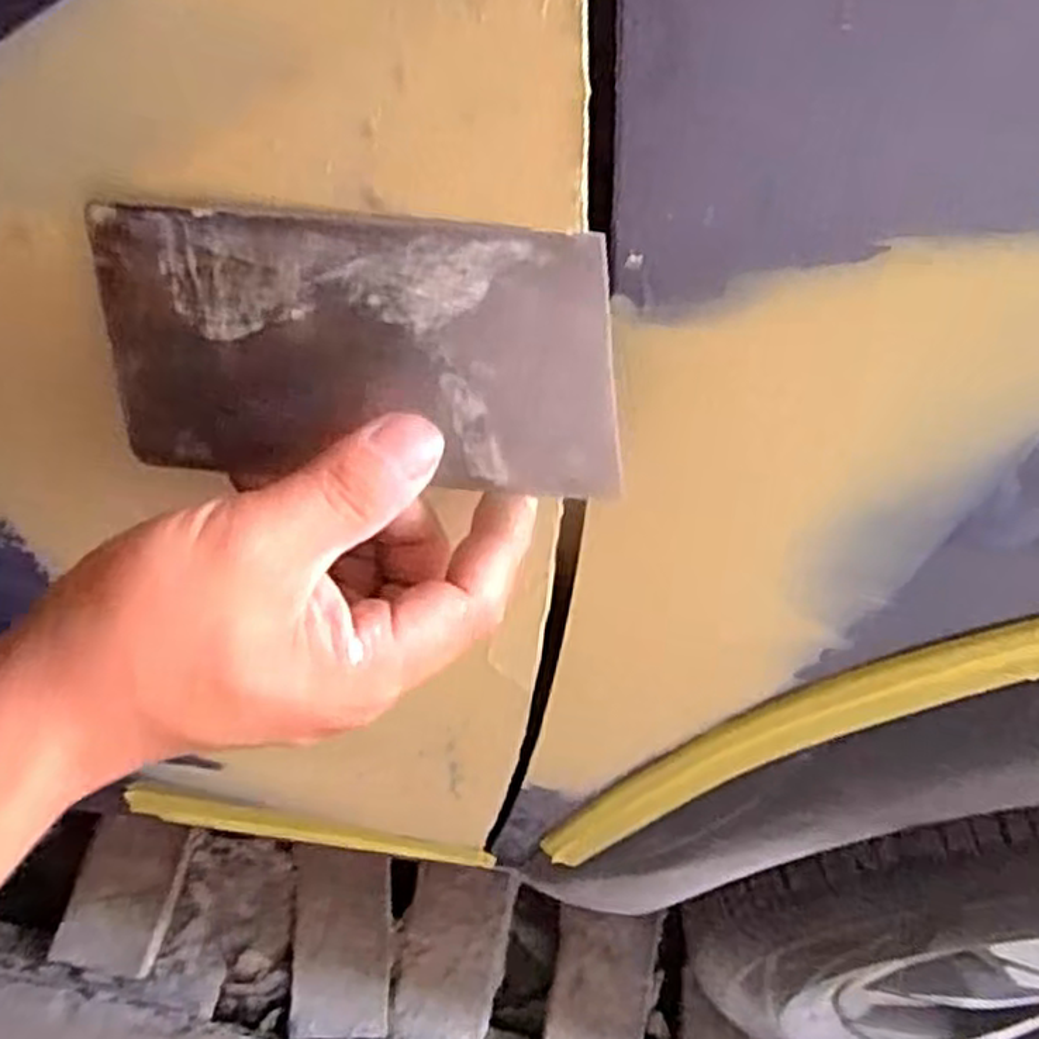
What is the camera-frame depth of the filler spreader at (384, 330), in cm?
24.9
